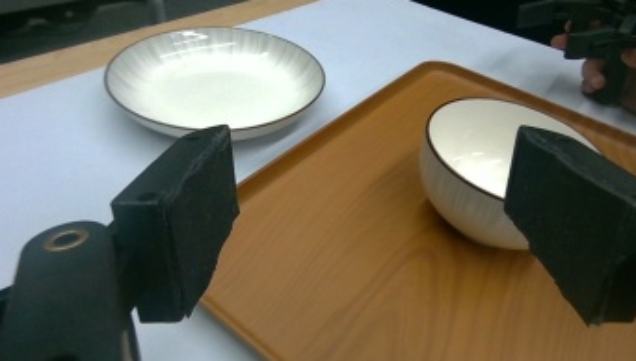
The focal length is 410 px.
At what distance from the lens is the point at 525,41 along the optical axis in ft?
1.851

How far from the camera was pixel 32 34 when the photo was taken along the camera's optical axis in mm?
1763

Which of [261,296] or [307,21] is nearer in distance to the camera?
[261,296]

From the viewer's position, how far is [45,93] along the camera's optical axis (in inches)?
14.13

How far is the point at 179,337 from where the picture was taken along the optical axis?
0.678ft

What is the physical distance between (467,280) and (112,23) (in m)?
2.133

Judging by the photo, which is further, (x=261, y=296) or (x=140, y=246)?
(x=261, y=296)

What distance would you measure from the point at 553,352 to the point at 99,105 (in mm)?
378

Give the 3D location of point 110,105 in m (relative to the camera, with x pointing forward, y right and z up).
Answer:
(0.355, -0.177, 0.065)

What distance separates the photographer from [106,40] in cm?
48.6

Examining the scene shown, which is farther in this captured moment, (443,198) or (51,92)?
(51,92)

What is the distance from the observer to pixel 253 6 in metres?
0.605

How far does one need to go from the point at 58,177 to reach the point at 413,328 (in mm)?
251

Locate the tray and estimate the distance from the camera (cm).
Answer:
(350,255), 25.1 cm

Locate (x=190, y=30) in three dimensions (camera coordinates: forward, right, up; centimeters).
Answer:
(40.4, -12.5, 14.8)

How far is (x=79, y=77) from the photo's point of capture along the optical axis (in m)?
0.384

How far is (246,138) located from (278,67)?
12.9 cm

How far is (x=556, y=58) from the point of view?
52.7 centimetres
